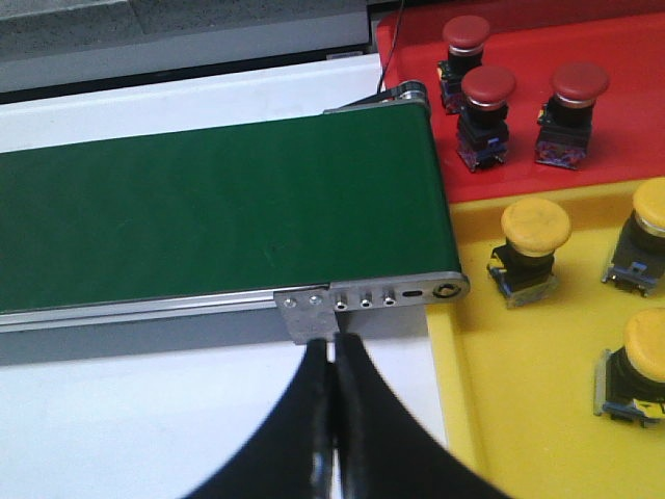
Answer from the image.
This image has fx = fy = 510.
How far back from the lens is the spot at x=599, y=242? Depth: 36.8 centimetres.
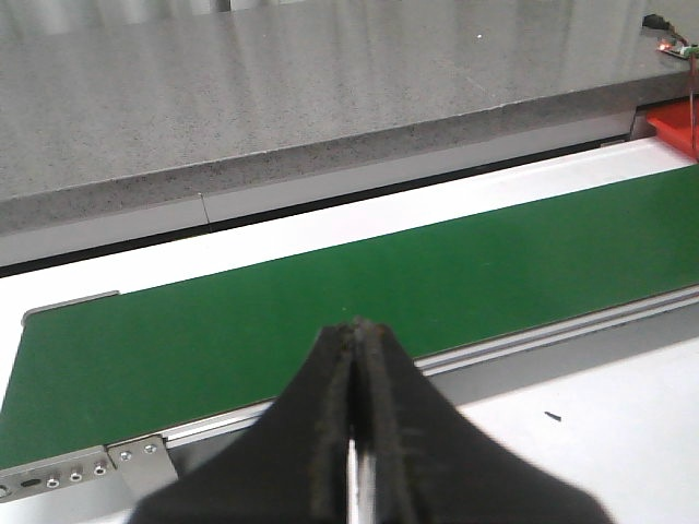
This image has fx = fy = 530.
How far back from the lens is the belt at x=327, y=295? Depth: 45.0 centimetres.
